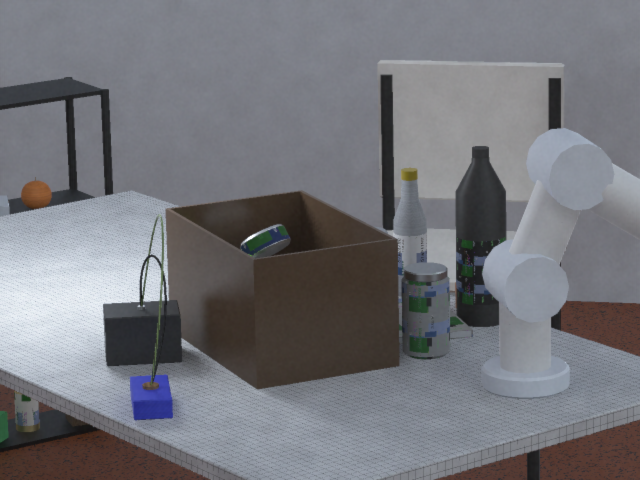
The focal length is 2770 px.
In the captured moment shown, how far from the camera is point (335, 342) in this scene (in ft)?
14.98

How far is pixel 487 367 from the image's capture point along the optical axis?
4.50 m

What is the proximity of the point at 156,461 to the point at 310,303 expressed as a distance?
1.76 metres

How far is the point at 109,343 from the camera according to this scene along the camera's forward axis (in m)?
4.65

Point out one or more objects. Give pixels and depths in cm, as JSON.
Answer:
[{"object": "jar", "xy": [425, 310], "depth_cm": 463.3}, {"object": "can", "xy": [266, 242], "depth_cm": 475.7}]

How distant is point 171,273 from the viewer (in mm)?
4815

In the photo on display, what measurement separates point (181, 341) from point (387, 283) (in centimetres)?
36.8

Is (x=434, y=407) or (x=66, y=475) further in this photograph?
(x=66, y=475)

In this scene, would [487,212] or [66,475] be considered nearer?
[487,212]

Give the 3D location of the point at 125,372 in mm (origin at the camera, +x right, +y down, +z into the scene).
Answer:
(-325, 221, 4629)

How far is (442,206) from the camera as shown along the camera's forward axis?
24.170ft

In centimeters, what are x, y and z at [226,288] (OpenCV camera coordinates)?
(-15.5, 8.0, 459.0)

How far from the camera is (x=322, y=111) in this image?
24.165 feet

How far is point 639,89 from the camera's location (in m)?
7.18

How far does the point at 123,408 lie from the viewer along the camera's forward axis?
444.7 centimetres

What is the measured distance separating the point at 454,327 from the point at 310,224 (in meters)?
0.32

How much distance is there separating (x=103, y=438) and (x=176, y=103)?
53.36 inches

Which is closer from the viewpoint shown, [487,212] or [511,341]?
[511,341]
